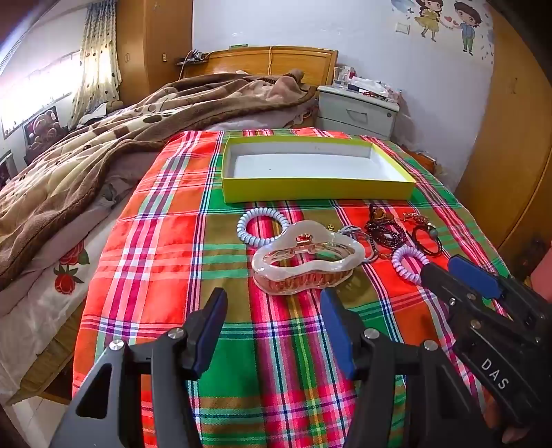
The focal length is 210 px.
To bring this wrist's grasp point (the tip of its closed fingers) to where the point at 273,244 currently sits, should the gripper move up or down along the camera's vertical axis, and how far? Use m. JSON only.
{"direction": "up", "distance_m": 0.029}

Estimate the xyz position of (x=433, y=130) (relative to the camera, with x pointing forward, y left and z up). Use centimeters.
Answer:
(94.8, -104.0, 68.9)

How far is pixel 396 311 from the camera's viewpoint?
15.7 centimetres

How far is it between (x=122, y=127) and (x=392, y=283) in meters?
0.994

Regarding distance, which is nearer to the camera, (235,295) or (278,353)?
(278,353)

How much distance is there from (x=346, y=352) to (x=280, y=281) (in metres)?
0.085

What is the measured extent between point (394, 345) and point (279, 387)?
0.089m

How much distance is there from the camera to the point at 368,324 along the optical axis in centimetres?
15.0

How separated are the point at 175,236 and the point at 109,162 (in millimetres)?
362

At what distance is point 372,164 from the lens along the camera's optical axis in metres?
0.356

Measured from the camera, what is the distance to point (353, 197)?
268mm

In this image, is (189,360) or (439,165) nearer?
(189,360)

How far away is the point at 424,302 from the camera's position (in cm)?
16.0

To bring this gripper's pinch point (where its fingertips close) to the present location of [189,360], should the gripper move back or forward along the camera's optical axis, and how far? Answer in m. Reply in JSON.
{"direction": "back", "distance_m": 0.066}

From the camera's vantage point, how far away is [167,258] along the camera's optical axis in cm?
18.7

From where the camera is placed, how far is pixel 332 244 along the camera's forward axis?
17.7cm

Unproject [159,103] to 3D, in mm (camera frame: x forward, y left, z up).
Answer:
(836, 596, 704)

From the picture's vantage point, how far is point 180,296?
161 millimetres

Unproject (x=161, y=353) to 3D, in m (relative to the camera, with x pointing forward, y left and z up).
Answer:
(0.062, 0.041, -0.043)

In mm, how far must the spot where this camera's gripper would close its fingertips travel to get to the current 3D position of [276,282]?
28

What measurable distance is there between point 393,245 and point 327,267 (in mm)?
115

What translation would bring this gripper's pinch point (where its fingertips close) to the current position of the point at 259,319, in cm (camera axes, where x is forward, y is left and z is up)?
(2.4, 1.0, -2.9)

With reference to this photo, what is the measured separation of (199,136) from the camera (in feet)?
1.321

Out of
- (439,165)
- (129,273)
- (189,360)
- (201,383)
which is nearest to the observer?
(189,360)

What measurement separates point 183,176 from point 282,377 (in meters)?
0.292

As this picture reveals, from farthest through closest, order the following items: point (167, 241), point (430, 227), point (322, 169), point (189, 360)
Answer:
point (322, 169) → point (430, 227) → point (167, 241) → point (189, 360)

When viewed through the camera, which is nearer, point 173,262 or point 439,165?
point 173,262
